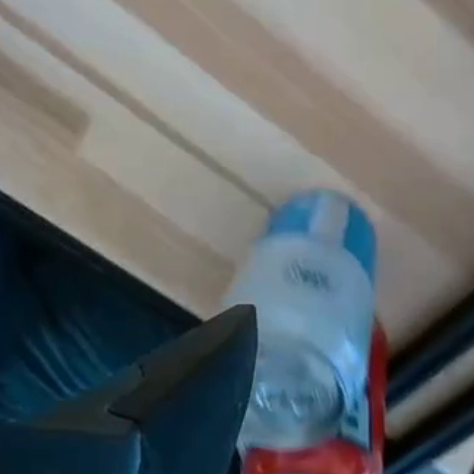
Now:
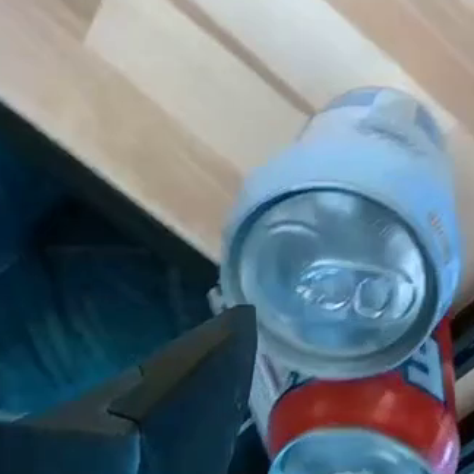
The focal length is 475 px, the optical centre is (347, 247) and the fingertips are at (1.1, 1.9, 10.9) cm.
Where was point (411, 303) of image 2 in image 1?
[329, 399]
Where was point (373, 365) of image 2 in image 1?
[306, 437]
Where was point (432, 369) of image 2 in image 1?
[361, 422]
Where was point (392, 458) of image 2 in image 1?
out of view
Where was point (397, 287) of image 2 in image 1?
[316, 389]
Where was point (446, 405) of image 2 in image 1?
[373, 446]
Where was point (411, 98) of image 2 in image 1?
[344, 199]
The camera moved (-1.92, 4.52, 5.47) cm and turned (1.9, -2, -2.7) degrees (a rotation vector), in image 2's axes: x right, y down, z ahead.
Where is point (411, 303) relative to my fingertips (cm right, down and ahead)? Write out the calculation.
Match in image 1: (329, 399)
Lens distortion: small
With the camera's turn undone = (329, 399) rotated by (-1.9, 2, 2.7) degrees = (338, 416)
Parallax in y = 416 - 303 = 113 px
Pixels from centre = 416 - 247 = 169 px
Depth = (focal length * move down - pixels from centre * move ahead) / parallax = (475 * 4.52 - 169 * 5.47) / 113 = (2147 - 924.43) / 113 = 1222.57 / 113 = 10.8 cm
Right of the camera = (x - centre x) * depth / focal length = (411 - 347) * 10.8 / 475 = 1.5 cm
Down from the camera = (y - centre y) * depth / focal length = (303 - 247) * 10.8 / 475 = 1.3 cm
From the fingertips = (right, down, depth) - fingertips = (1.5, 1.3, 10.8) - (1.1, 1.9, 10.9) = (0.4, -0.6, -0.1) cm
If I closed now, would that point be between the fingertips? yes
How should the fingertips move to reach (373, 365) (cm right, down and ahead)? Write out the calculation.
Match in image 1: (306, 437)
Lens distortion: small
With the camera's turn undone = (306, 437) rotated by (-1.9, 2, 2.7) degrees = (313, 453)
Parallax in y = 453 - 365 = 88 px
Pixels from centre = 453 - 247 = 206 px
Depth = (focal length * move down - pixels from centre * move ahead) / parallax = (475 * 4.52 - 206 * 5.47) / 88 = (2147 - 1126.82) / 88 = 1020.18 / 88 = 11.6 cm
Right of the camera = (x - centre x) * depth / focal length = (373 - 347) * 11.6 / 475 = 0.6 cm
Down from the camera = (y - centre y) * depth / focal length = (365 - 247) * 11.6 / 475 = 2.9 cm
From the fingertips = (right, down, depth) - fingertips = (0.6, 2.9, 11.6) - (1.1, 1.9, 10.9) = (-0.5, 1.0, 0.7) cm
If I closed now, would that point be between the fingertips? maybe
